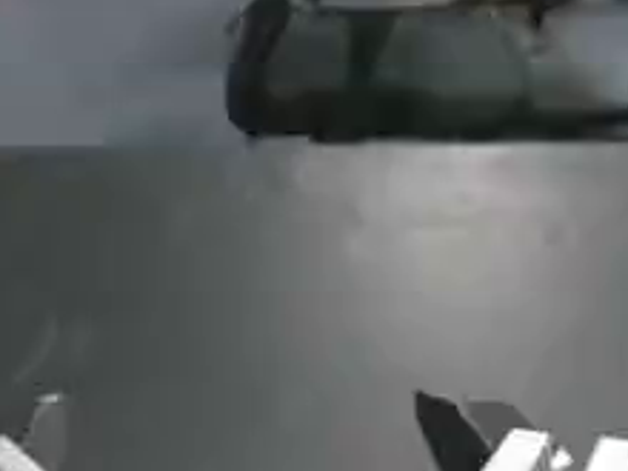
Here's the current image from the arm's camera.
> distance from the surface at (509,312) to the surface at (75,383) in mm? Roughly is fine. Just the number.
192
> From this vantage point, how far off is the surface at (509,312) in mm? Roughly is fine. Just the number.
428
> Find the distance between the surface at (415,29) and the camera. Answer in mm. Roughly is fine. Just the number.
1651
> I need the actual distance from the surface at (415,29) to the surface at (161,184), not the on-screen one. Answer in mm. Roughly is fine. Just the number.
1182
